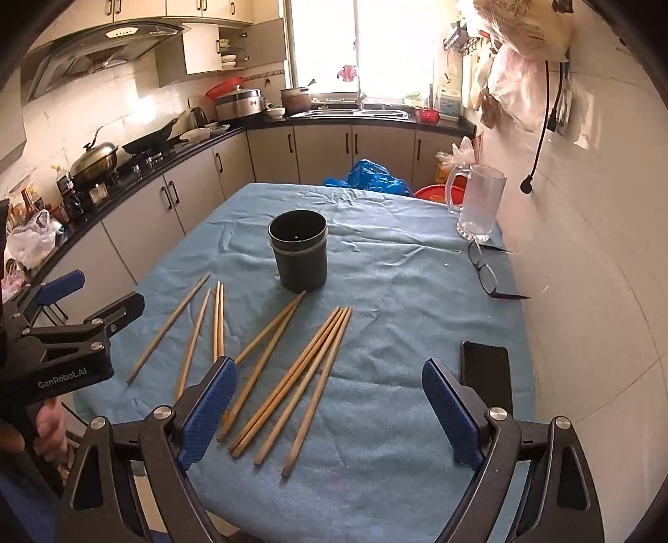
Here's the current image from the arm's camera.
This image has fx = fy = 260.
<question>Give the pixel coordinates of the black phone.</question>
<answer>[487, 368]</answer>
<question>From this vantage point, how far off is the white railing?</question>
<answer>I don't see any white railing in this image.</answer>
<question>Point to the blue tablecloth, then give the depth in centimeters.</question>
<answer>[388, 272], 41.3 cm</answer>
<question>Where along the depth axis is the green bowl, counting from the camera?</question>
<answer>I don't see the green bowl anywhere in the frame.</answer>
<question>what depth is the spot at pixel [343, 392] at</question>
<answer>Maybe 27.7 cm.</answer>
